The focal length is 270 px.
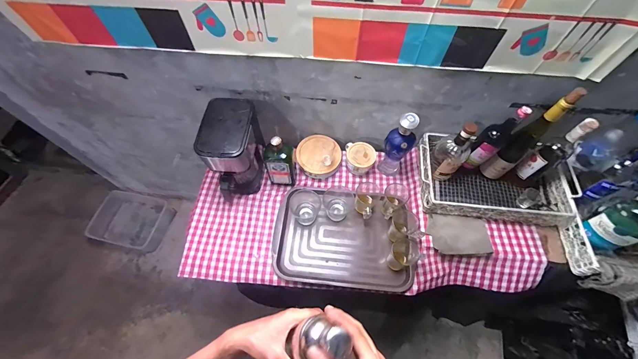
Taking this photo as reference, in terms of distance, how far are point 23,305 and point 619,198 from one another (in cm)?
249.7

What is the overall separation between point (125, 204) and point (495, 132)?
1.85m

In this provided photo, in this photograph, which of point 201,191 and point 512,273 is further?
point 201,191

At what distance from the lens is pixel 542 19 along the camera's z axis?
55.5 cm

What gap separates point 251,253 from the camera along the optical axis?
2.695ft

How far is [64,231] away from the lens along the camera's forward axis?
1.51 metres

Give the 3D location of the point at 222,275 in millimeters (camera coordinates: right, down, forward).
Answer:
(-286, 282, 795)

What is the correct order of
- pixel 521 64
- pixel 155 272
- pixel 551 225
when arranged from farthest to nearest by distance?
pixel 155 272 > pixel 551 225 > pixel 521 64

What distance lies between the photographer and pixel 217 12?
0.62 meters

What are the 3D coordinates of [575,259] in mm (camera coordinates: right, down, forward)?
(706, 221, 739)

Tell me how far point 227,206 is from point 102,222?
116.2 centimetres

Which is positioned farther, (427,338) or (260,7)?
(427,338)

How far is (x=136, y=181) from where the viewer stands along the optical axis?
154.4 cm

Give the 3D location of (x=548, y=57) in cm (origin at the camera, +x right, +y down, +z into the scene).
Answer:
(53.1, -28.2, 62.3)

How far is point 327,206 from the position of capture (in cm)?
86.3

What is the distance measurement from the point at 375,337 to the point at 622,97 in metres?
1.29

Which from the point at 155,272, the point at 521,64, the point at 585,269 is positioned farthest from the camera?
the point at 155,272

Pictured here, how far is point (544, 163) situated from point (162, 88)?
1.16 meters

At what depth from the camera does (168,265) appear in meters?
1.45

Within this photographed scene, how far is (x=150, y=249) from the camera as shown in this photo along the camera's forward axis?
1454mm

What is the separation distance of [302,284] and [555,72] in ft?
2.78

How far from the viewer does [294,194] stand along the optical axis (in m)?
0.88

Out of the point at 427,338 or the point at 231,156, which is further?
the point at 427,338
